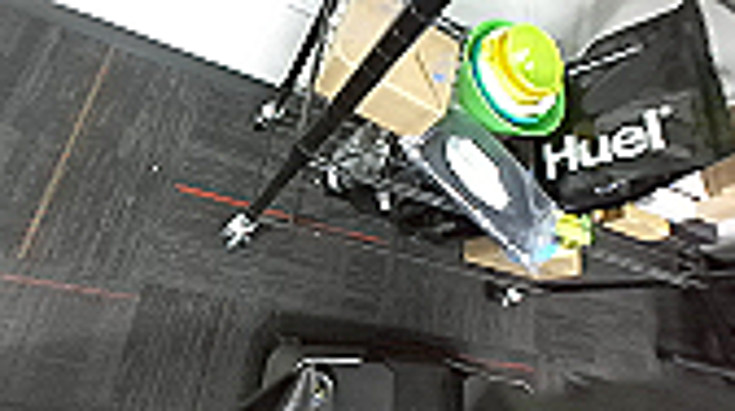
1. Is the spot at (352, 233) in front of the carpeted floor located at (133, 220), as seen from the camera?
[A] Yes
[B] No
[B] No
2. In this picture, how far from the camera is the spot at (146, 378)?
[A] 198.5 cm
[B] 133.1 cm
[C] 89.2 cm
[C] 89.2 cm
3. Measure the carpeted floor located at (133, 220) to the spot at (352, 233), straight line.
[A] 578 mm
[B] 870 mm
[A] 578 mm
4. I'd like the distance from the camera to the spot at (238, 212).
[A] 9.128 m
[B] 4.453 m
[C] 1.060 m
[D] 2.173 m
[C] 1.060 m
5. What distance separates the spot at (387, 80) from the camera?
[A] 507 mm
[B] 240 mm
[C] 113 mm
[A] 507 mm
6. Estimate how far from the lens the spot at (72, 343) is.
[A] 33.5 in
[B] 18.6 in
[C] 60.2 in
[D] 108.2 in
[A] 33.5 in
